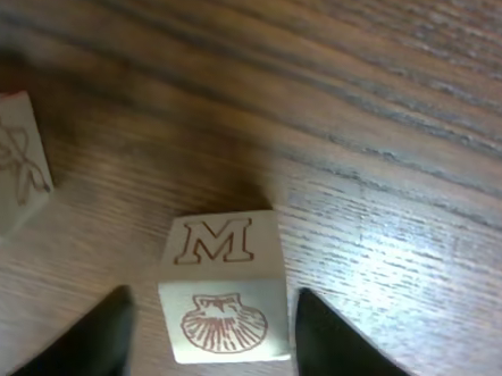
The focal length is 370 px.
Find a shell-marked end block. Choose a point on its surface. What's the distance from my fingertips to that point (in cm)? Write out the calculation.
Where the fingertips would meet: pixel (210, 305), depth: about 9.5 cm
Shell-marked end block: pixel (223, 292), depth: about 8.5 cm
Ahead = object depth - fingertip depth = 8.5 - 9.5 = -1.0 cm
Right of the fingertips: about 0.3 cm
Down from the fingertips: about -0.7 cm
Distance = sqrt(ahead^2 + right^2 + down^2) = sqrt((-1.0)^2 + 0.3^2 + (-0.7)^2) = 1.3 cm
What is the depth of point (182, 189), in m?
0.110
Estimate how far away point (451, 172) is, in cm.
10.3
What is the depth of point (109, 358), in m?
0.076
